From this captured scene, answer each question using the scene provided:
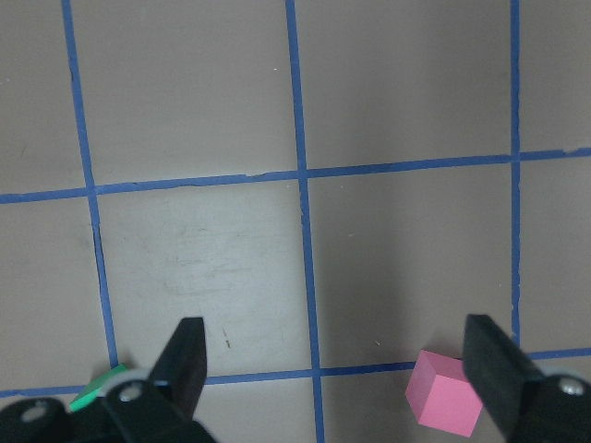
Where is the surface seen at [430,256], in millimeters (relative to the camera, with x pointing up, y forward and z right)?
(-41, 492, 145)

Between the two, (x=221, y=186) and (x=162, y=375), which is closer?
(x=162, y=375)

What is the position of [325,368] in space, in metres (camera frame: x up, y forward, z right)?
(-0.175, 0.509, 0.026)

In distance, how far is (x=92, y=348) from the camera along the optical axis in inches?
19.78

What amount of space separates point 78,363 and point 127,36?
0.37 metres

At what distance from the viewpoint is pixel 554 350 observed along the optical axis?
1.670ft

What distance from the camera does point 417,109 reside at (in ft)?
1.54

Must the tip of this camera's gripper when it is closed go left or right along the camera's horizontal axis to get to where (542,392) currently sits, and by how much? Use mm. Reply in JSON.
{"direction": "right", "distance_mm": 43}

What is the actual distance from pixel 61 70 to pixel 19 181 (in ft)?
0.43

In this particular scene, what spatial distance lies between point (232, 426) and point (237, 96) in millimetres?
386

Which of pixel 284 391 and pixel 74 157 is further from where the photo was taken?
pixel 284 391

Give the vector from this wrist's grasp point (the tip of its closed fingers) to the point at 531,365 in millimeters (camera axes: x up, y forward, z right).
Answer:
(1, -50, 47)

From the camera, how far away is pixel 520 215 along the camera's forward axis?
0.49 metres

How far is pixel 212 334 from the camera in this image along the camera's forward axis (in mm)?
502

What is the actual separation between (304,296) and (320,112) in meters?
0.21

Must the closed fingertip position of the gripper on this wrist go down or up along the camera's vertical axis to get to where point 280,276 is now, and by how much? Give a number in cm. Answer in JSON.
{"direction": "down", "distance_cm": 2.6}

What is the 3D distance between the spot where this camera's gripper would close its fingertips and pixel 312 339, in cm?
35.9

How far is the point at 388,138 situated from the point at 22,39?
0.41m

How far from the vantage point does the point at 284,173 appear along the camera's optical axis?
477mm

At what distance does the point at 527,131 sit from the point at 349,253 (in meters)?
0.24

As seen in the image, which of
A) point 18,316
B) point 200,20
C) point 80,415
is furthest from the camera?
point 18,316

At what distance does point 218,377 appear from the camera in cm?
50.9

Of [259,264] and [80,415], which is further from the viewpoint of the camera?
[259,264]

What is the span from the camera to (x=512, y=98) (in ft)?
1.54

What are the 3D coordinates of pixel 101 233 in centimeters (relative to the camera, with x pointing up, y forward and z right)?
(-1.6, 48.4, -22.7)

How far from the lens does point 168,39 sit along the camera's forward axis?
1.498 ft

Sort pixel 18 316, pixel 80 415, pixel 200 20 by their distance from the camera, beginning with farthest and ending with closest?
pixel 18 316
pixel 200 20
pixel 80 415
